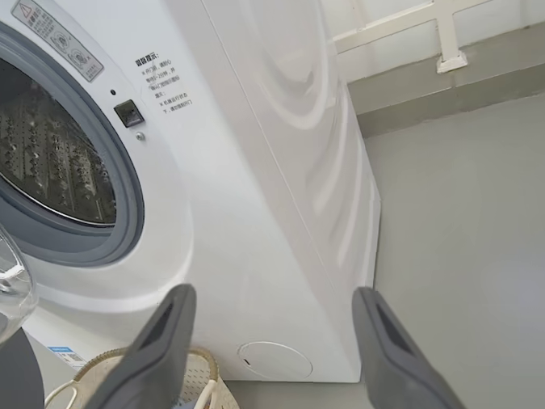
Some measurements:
| range to the washing machine at pixel [245, 185] (metres) | 0.348 |
| the surface at [369, 90] camera depth (metres) | 1.116 |
| nearer item, the surface at [253, 18] vs the surface at [56, 302] | surface at [253, 18] |
| depth at the surface at [303, 32] (metres) | 0.512 |
| measured depth of the surface at [203, 99] (metres) | 0.309 |
| the surface at [56, 219] distance to camera (metres) | 0.566 |
